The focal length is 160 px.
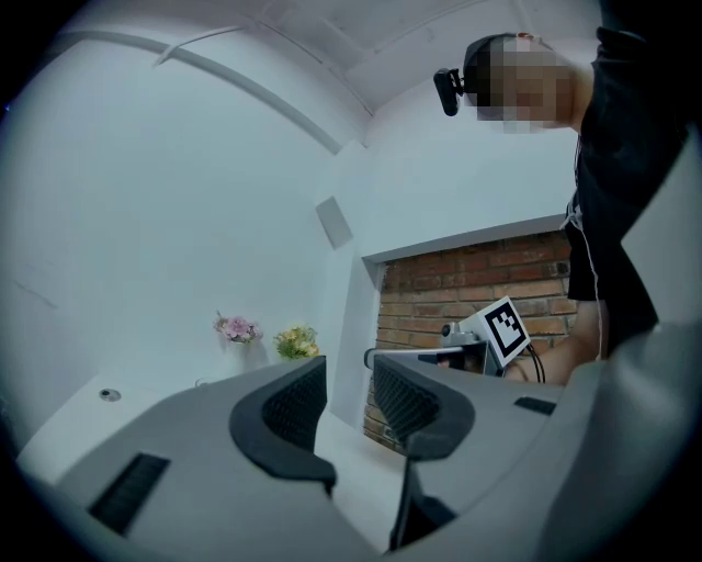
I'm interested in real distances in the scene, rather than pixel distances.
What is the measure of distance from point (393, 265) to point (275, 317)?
575 millimetres

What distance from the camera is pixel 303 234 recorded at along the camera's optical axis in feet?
2.34

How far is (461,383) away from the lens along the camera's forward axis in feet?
0.21

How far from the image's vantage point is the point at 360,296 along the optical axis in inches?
28.21

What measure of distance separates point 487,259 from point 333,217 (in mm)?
653

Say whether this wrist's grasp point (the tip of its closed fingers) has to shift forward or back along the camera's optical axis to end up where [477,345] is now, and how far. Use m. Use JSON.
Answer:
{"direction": "forward", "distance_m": 0.031}

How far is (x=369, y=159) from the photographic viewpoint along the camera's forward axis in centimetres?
89.8

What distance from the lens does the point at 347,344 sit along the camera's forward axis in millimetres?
638

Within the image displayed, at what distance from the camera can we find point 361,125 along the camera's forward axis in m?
1.10

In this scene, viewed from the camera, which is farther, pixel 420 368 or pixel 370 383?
pixel 370 383

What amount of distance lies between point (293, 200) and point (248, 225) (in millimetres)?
245

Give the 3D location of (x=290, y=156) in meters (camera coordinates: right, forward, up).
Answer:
(-0.298, 0.684, 0.613)

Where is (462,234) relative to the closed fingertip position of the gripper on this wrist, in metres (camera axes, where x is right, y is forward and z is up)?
(0.350, 0.351, 0.199)

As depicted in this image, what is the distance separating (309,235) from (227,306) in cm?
45.3

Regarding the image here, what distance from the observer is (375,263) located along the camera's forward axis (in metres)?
0.81

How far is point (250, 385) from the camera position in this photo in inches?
2.58

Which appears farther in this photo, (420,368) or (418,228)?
(418,228)

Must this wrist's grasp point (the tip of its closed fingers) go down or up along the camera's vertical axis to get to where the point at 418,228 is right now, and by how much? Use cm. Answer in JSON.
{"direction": "up", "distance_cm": 24.2}

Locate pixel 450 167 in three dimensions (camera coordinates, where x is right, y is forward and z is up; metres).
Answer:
(0.406, 0.537, 0.457)

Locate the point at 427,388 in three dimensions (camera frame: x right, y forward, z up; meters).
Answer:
(0.036, 0.066, -0.051)

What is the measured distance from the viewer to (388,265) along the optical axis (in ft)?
2.67

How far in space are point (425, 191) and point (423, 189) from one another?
0.02m

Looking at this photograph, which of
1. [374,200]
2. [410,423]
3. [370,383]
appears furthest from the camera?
[374,200]

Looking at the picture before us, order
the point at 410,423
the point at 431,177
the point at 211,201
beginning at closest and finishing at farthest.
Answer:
the point at 410,423 → the point at 211,201 → the point at 431,177

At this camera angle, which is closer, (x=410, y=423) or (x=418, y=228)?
(x=410, y=423)

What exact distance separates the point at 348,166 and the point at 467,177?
0.56m

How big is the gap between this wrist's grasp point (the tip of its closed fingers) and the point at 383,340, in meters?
0.65
